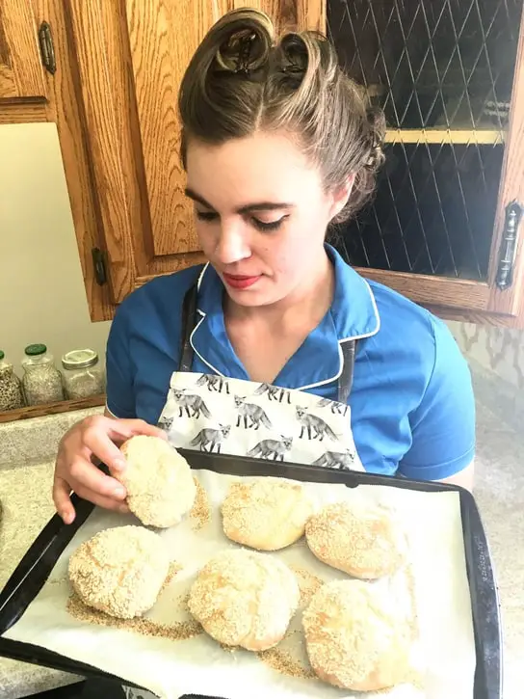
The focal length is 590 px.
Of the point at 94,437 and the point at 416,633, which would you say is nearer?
the point at 416,633

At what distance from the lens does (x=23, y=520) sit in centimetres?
124

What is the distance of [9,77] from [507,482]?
1.32 meters

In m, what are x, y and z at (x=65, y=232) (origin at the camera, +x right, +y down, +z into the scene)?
(-0.56, -0.33, 1.67)

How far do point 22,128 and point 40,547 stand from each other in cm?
120

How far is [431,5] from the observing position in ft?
3.88

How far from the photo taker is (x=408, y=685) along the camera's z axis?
0.60 metres

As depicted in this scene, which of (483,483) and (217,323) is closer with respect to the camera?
(217,323)

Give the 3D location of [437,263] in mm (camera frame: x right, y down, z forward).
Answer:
(388, -189, 1312)

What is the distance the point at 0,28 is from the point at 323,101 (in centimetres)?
67

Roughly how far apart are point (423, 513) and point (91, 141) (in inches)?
36.2

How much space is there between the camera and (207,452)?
2.80ft

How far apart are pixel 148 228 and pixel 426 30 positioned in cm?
70

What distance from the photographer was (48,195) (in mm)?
1624

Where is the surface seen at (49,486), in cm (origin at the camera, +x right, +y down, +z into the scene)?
(-48, 31, 136)

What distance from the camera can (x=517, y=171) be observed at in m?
1.08

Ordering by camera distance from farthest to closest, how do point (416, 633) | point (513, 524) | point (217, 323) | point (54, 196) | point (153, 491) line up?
point (54, 196) → point (513, 524) → point (217, 323) → point (153, 491) → point (416, 633)

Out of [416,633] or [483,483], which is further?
[483,483]

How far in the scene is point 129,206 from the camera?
1240mm

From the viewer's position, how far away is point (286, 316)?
0.95 m

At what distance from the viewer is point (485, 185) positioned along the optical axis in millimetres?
1197

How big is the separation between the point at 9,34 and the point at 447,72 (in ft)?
2.78

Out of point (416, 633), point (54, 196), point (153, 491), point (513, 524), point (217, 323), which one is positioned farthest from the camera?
point (54, 196)
